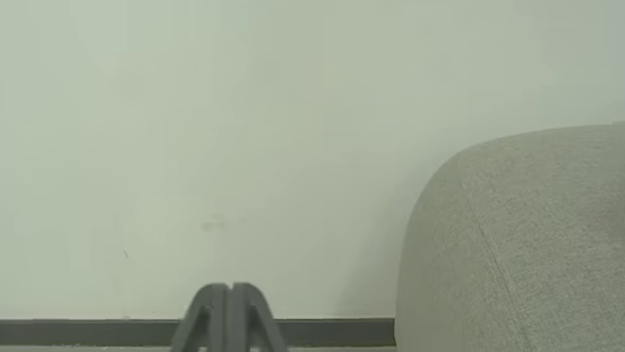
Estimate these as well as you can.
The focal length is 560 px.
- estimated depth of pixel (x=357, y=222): 0.695 m
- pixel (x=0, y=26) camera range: 0.611 m
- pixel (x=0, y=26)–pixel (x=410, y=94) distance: 0.452 m
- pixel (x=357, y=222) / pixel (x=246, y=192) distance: 0.142 m
